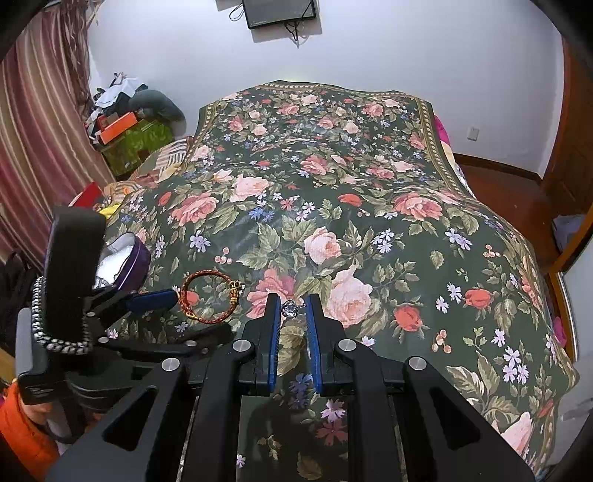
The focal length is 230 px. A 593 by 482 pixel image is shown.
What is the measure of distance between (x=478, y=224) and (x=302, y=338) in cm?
20.2

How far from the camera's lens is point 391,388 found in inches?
2.39

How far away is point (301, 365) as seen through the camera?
13.7 centimetres

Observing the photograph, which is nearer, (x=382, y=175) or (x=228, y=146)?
(x=382, y=175)

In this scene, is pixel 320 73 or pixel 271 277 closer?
pixel 271 277

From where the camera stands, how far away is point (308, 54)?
39.75 inches

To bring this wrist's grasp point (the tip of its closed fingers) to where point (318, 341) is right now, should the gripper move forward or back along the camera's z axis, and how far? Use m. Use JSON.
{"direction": "back", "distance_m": 0.048}

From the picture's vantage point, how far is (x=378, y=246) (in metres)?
0.17

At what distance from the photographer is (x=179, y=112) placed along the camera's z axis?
1380 millimetres

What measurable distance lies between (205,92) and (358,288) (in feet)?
5.59

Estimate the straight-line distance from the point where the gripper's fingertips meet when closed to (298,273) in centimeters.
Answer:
7.7

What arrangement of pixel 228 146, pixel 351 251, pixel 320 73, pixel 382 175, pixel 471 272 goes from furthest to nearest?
pixel 320 73
pixel 228 146
pixel 382 175
pixel 351 251
pixel 471 272

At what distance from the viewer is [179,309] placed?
0.21 metres

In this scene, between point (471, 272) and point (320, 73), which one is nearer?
point (471, 272)

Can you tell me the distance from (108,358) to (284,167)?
12.82 inches

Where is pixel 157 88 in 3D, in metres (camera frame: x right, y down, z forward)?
(-1.017, -1.213, 1.236)

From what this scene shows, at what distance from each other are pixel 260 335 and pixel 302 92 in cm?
77.9

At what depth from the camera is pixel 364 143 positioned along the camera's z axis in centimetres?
51.5

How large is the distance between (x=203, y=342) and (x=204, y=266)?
0.10 m

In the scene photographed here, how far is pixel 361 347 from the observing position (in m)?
0.08

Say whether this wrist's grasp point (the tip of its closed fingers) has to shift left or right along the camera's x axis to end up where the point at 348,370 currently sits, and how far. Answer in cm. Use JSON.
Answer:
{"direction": "right", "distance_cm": 2.0}

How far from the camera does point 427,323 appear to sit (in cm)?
11.4

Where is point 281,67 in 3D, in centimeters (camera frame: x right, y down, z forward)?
(-5.0, -109.9, 110.5)

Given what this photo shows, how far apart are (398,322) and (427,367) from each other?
66mm

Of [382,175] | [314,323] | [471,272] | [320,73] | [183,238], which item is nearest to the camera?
[314,323]

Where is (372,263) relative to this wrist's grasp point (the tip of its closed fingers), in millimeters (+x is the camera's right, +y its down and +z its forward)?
(62, -22, 37)

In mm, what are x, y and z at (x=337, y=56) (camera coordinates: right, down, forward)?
(286, -1109, 985)
